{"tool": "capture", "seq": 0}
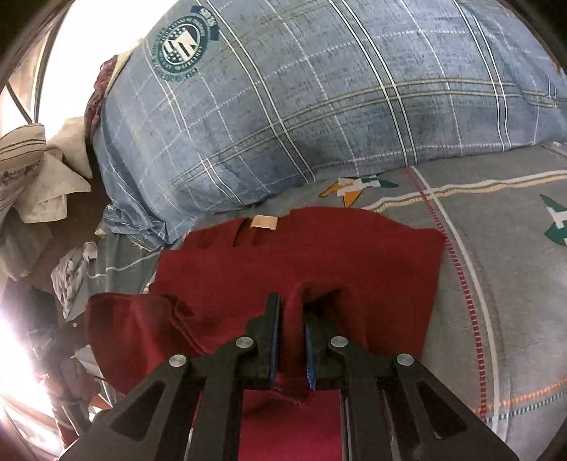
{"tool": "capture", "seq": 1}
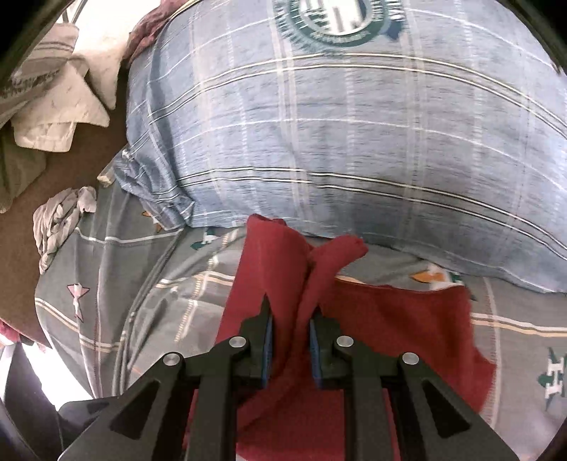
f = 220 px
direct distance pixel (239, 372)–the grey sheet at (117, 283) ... 0.402 metres
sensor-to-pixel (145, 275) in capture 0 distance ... 0.458 metres
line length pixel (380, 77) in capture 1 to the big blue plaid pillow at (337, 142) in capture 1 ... 0.096 metres
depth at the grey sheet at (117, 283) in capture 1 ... 0.315 metres
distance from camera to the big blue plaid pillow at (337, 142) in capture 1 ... 0.231 metres
